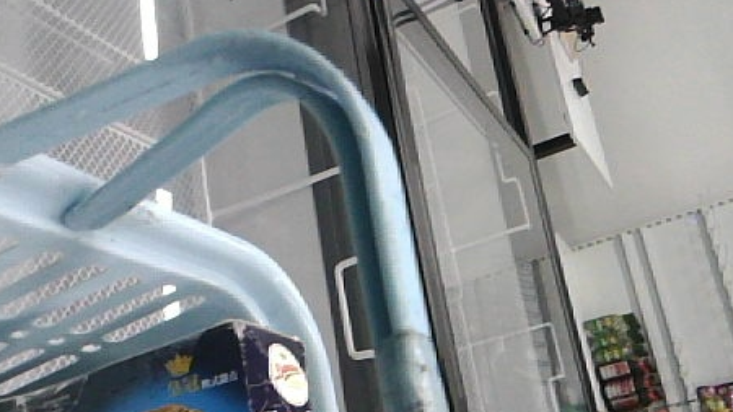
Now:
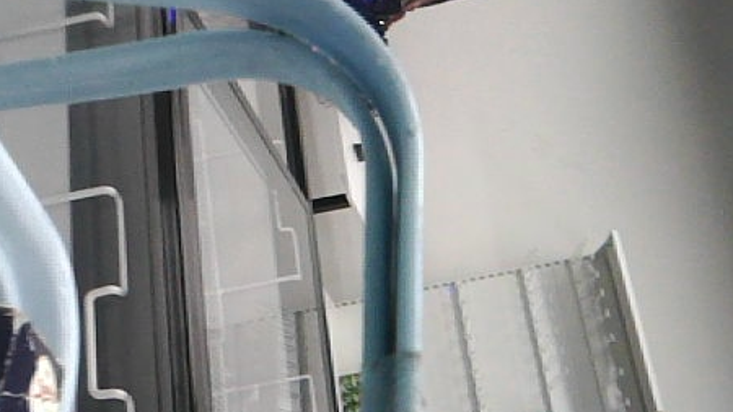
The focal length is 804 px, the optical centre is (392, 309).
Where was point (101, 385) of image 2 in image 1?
[358, 347]
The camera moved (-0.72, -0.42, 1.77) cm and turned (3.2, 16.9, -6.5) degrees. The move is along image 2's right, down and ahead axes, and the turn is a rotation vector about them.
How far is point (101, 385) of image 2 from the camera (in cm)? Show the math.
Same point in image 1: (358, 347)
Lens distortion: small
With the camera's turn undone = (358, 347) rotated by (-3.2, -16.9, 6.5) degrees = (103, 378)
Parallax in y = 378 - 385 = -7 px, too small to triangulate
Depth by eye: about 75.6 cm
